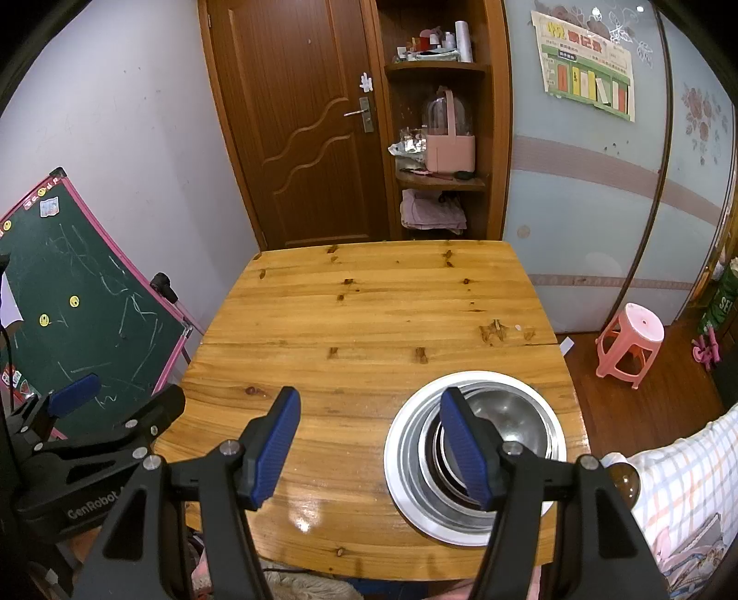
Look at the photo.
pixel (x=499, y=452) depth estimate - 7.2 centimeters.
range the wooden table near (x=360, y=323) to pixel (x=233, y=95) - 151.6 centimeters.
